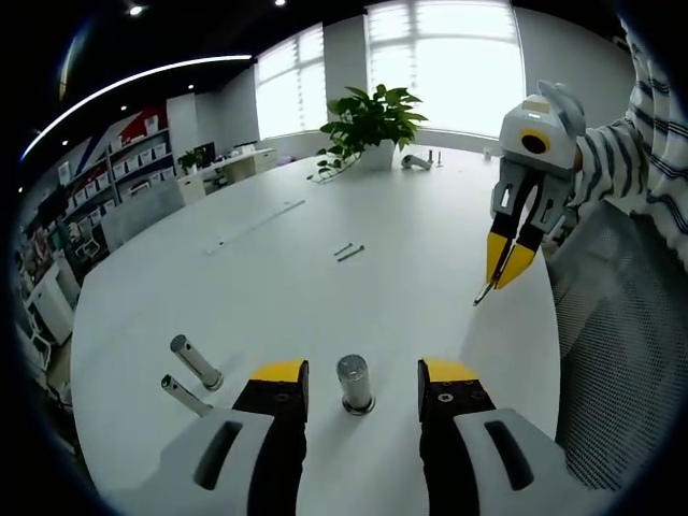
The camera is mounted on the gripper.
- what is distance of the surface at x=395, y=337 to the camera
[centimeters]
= 22
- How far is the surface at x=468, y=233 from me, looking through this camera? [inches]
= 15
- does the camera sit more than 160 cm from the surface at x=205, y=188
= yes
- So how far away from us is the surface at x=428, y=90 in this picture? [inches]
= 73
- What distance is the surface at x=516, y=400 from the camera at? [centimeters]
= 14
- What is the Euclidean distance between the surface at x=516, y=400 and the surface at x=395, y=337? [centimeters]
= 14
